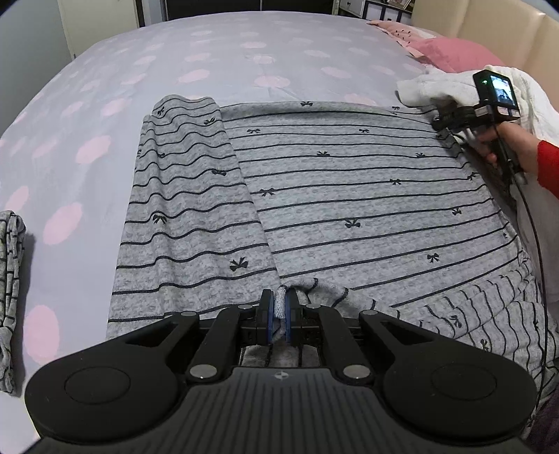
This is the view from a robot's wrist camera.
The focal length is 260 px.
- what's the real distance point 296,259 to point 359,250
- 6.8 cm
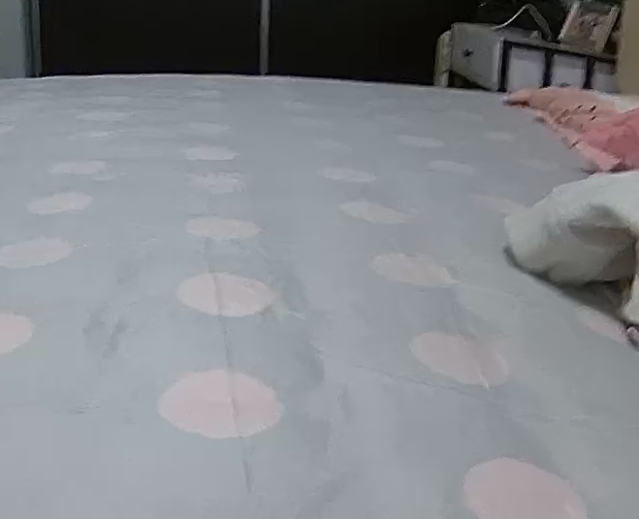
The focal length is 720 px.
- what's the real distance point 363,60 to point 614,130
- 157.5 cm
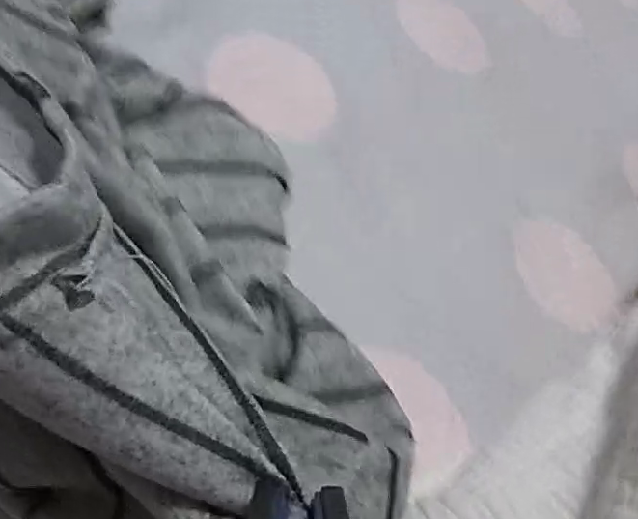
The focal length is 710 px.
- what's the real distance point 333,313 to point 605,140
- 23.4 cm
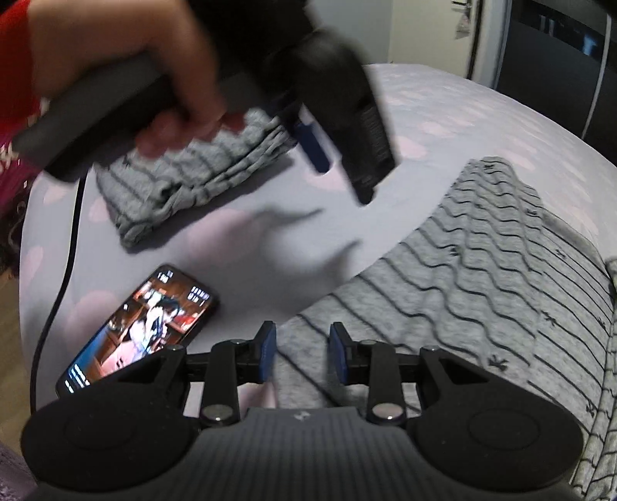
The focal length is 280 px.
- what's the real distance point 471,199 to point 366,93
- 23.4 cm
